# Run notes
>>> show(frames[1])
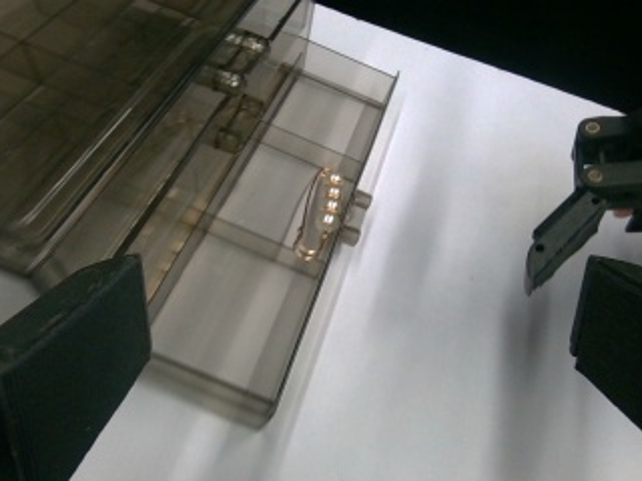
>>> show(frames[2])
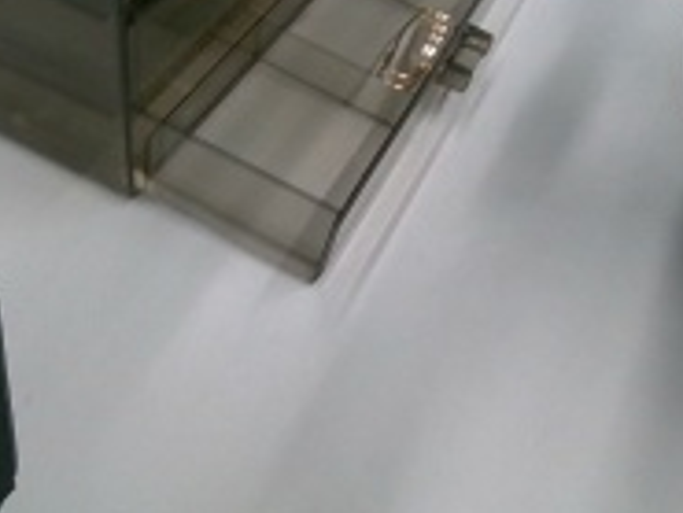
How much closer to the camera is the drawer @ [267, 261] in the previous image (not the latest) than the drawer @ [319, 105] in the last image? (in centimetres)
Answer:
7.0
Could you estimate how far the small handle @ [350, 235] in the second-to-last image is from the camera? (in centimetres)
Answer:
22.7
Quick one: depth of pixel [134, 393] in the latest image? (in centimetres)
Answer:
22.2
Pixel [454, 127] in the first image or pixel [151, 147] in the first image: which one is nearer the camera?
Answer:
pixel [151, 147] in the first image
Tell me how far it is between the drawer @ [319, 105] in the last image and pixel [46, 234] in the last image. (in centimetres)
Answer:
11.0
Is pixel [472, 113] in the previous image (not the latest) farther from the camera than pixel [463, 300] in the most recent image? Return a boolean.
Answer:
true
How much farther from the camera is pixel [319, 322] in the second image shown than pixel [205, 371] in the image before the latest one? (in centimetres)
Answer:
4.9
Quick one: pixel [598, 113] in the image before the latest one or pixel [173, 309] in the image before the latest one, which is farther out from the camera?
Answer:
pixel [598, 113] in the image before the latest one
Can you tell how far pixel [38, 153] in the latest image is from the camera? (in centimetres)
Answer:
26.4
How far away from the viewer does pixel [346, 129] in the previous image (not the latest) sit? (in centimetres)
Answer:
28.5
